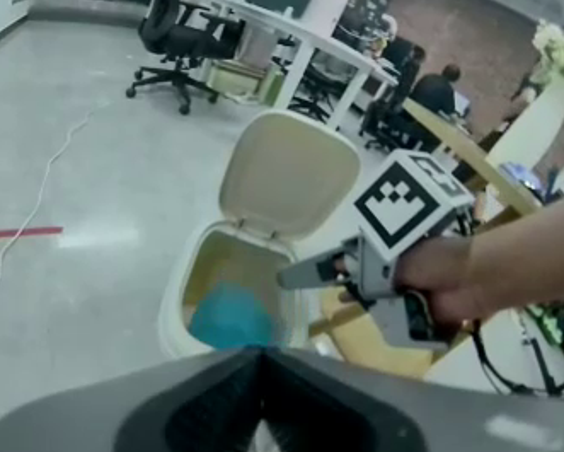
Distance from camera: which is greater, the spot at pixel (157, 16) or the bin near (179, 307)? spot at pixel (157, 16)
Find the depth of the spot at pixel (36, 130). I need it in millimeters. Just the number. 839
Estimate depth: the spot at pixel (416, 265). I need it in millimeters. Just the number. 195
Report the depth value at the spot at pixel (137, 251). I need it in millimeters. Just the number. 749
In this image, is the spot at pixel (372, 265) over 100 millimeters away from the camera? yes
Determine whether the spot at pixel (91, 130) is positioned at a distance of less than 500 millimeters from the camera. no
